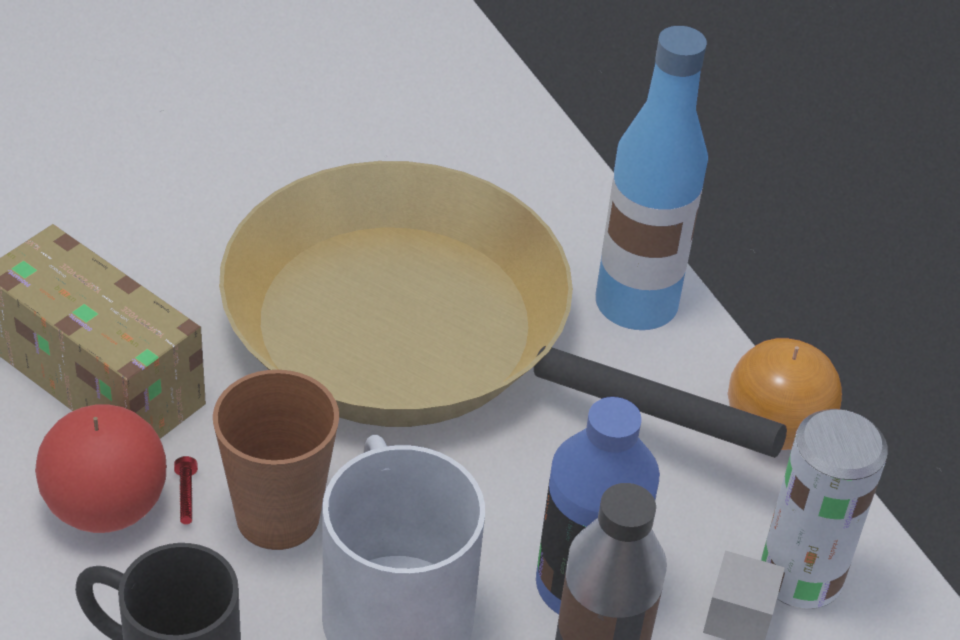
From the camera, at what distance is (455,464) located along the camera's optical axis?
1092 millimetres

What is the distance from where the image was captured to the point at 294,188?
1.343 metres

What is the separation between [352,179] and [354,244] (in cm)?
4.7

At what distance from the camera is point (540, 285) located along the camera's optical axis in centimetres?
132.0

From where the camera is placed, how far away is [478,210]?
136.2 centimetres

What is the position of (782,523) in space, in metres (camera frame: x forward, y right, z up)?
(1.128, 0.181, -0.122)

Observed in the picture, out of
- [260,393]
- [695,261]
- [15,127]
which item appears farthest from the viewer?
[695,261]

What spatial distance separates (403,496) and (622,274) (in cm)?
25.8

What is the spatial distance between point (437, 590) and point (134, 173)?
1.625 feet

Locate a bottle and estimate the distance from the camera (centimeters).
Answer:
[655, 192], 123.4 centimeters

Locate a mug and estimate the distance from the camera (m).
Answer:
[402, 531], 1.153 m

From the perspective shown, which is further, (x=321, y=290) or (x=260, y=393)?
(x=321, y=290)

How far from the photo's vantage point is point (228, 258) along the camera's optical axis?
1.287m

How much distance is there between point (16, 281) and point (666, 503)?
0.442 meters

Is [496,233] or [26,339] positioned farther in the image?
[496,233]

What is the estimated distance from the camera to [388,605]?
1.058 m

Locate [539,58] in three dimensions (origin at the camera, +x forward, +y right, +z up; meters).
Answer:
(2.515, 0.079, 0.348)

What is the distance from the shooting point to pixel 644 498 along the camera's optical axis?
3.323 ft

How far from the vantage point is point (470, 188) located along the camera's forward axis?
4.465 feet
